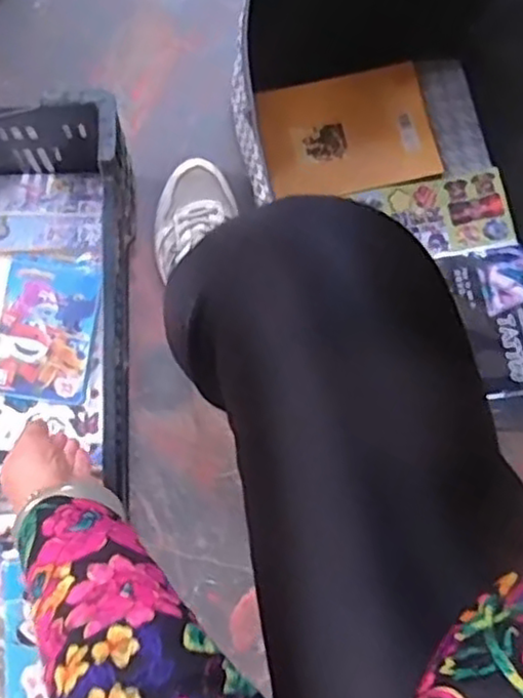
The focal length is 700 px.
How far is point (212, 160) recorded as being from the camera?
799 millimetres

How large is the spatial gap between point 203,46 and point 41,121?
29.2 cm

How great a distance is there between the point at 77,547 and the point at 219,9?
68.1 centimetres

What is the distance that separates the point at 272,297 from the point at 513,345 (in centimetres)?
50.8

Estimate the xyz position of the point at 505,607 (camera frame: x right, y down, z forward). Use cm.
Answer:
(8.1, 8.6, 24.6)

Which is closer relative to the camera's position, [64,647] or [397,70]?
[64,647]

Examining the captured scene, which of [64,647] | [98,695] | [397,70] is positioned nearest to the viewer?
[98,695]

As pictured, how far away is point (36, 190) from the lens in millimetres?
728

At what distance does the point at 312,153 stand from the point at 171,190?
0.578 feet

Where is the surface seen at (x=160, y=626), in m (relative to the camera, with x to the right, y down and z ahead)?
(-0.053, 0.143, 0.362)

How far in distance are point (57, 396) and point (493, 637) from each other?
52.5 centimetres

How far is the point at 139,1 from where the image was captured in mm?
842

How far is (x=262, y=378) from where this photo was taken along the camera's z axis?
33.6cm

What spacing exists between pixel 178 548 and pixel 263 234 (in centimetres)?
47.8

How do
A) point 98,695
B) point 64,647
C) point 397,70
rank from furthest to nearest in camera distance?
1. point 397,70
2. point 64,647
3. point 98,695

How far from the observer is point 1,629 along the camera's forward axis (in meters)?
0.64

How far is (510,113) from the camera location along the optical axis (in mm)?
810

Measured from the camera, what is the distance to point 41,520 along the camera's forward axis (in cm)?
44.5

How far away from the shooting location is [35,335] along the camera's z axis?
68.6cm

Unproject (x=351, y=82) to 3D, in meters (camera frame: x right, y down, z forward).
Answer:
(0.105, -0.320, 0.840)

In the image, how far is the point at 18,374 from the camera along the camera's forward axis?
2.227 ft
